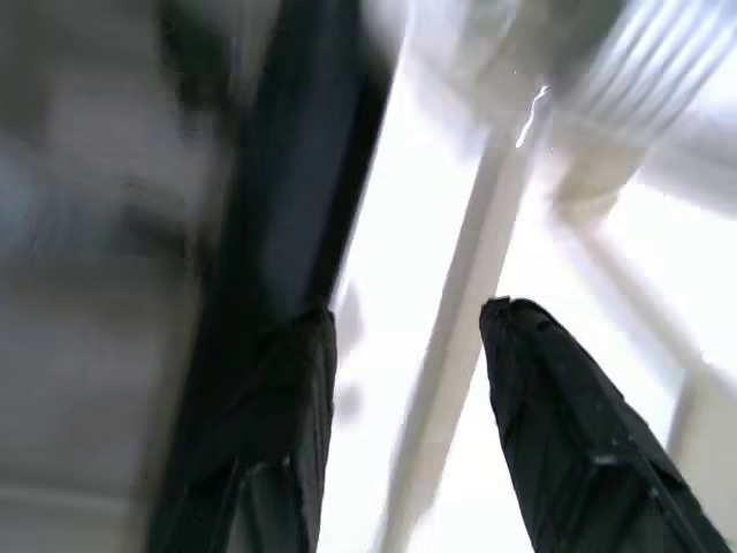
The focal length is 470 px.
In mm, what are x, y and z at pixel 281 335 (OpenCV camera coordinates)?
(-15, 12, 84)

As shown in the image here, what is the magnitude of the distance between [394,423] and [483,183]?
0.305 feet

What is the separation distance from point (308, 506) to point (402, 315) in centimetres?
11.0

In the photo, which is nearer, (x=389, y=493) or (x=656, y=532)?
(x=656, y=532)

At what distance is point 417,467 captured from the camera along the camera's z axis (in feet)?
0.570

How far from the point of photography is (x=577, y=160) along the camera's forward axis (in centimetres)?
16.7

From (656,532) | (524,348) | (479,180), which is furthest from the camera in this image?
(479,180)

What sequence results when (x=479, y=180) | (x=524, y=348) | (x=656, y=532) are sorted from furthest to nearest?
(x=479, y=180) > (x=524, y=348) > (x=656, y=532)

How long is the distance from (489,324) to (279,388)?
0.048m

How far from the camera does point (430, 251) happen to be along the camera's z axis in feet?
0.565

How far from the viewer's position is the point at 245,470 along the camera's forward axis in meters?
0.059

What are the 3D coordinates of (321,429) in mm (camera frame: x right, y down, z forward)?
(-8, 28, 80)

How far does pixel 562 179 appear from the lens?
0.169 meters

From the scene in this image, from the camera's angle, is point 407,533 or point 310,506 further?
point 407,533

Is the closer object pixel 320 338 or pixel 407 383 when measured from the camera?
pixel 320 338

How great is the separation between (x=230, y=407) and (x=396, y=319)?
0.357 ft

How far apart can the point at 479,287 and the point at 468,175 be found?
0.041 metres

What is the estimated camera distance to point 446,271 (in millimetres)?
173

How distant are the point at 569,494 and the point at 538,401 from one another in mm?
14

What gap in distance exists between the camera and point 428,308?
0.174 meters

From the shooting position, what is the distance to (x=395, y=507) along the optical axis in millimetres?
174

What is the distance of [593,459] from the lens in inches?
2.42

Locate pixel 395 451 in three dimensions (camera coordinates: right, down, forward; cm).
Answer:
(1.0, 6.8, 17.4)
